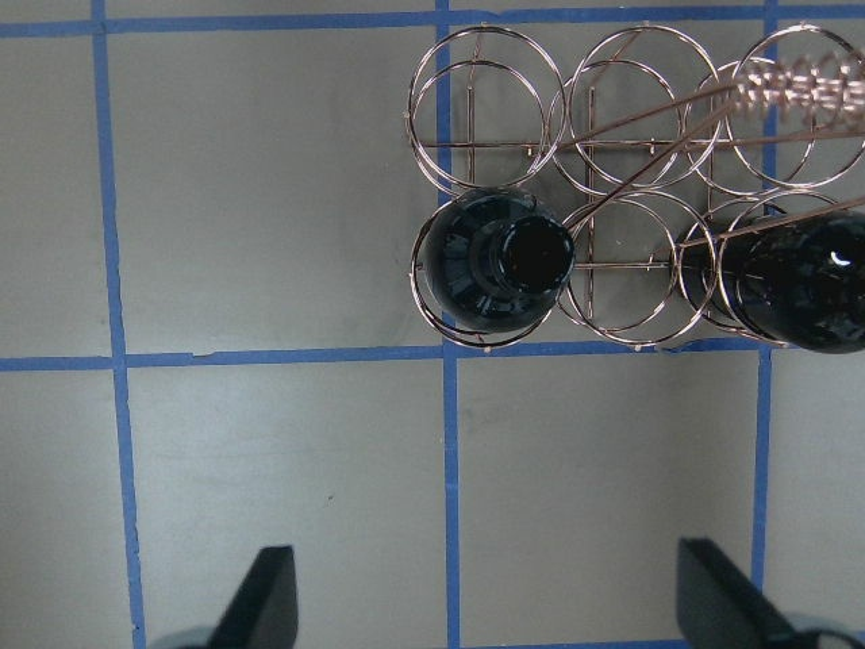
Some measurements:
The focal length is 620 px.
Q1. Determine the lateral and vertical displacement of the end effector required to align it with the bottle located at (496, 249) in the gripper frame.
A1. Right: 0.8 cm, up: 7.9 cm.

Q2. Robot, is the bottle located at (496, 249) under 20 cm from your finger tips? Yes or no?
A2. Yes.

